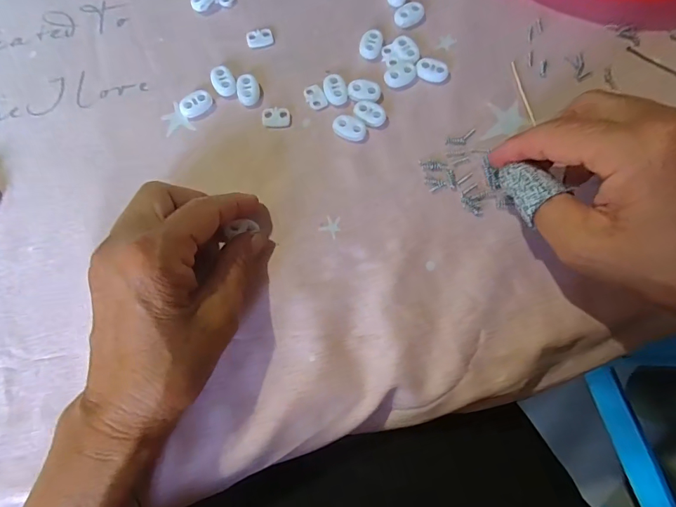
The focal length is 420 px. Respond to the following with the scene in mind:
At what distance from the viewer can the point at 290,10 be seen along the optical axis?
30.1 cm

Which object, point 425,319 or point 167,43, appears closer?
point 425,319

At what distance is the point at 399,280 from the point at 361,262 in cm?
2.5

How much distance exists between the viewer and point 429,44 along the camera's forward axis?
302 mm

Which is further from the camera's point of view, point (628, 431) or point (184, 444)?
point (628, 431)

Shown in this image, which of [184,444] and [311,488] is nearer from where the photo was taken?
[184,444]

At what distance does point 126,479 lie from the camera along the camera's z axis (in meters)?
0.178

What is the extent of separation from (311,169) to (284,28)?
112 millimetres

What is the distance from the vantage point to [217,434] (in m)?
0.228

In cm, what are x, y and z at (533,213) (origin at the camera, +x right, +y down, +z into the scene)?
(10.2, -2.1, 23.0)

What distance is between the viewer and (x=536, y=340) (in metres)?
0.252

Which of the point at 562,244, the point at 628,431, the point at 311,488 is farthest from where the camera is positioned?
the point at 628,431

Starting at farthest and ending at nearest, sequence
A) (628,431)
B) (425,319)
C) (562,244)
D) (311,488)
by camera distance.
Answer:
(628,431)
(311,488)
(425,319)
(562,244)

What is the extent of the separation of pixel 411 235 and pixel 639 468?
1.869ft

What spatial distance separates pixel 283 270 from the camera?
9.91 inches

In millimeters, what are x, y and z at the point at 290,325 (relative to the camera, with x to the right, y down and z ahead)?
(-28, 42, 244)

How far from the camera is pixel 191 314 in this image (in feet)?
0.640

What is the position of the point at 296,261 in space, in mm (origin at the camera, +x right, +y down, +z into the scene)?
(-26, 5, 254)

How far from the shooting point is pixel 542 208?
23.0 centimetres

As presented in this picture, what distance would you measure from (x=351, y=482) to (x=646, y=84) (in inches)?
13.22

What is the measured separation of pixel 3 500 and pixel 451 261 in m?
0.285

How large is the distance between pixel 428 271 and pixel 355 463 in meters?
0.146

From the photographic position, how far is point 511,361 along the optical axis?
24.9 cm
